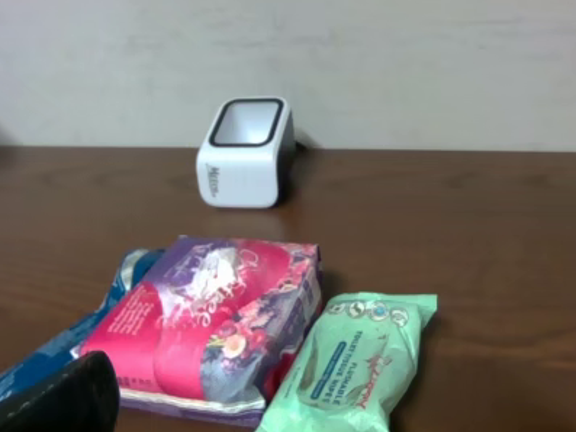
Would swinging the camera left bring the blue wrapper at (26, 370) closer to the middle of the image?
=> yes
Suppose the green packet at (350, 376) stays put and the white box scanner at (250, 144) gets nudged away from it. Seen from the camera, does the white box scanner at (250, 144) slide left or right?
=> left
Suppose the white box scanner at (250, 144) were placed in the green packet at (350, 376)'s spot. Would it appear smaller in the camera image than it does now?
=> no
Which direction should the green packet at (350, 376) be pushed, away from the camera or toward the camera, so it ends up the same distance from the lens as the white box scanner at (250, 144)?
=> away from the camera
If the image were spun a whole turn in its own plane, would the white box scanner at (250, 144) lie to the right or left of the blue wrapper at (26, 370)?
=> right
